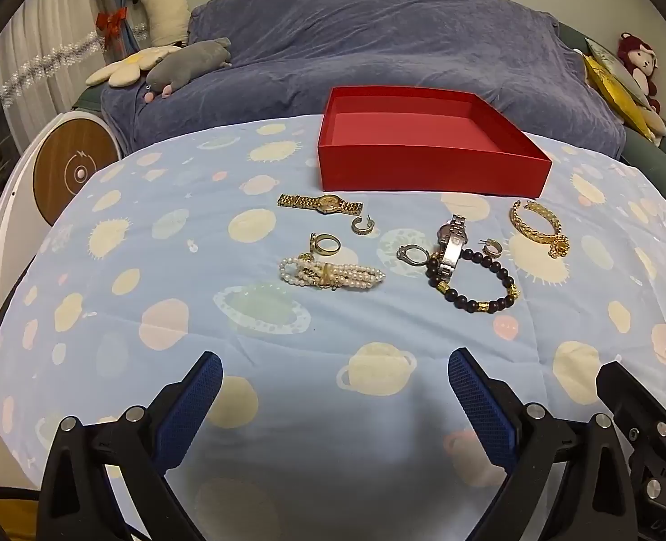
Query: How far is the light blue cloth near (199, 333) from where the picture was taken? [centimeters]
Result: Around 17 cm.
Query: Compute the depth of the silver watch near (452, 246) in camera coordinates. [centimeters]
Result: Around 18 cm.
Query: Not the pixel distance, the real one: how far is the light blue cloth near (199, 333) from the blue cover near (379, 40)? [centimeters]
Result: Around 126 cm.
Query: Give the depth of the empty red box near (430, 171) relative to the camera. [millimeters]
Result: Around 236 mm.
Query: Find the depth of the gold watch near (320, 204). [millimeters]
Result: Around 242 mm.
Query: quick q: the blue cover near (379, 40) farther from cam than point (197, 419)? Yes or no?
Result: Yes.
